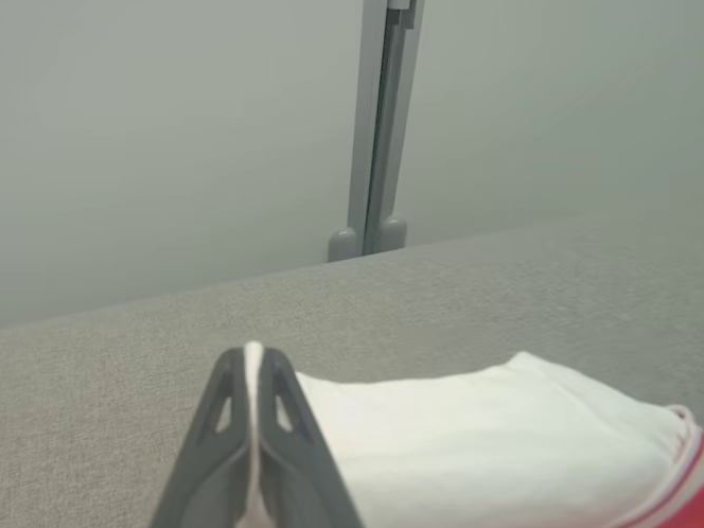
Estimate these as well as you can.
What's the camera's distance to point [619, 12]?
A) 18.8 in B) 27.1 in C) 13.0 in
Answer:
B
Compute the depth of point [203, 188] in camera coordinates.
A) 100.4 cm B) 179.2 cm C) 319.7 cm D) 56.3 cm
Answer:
D
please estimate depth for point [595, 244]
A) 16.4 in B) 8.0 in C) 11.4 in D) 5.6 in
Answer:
A
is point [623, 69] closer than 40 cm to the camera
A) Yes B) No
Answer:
B
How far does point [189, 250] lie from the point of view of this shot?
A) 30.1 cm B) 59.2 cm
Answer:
B
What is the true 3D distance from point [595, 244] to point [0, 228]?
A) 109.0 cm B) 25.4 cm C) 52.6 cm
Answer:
C
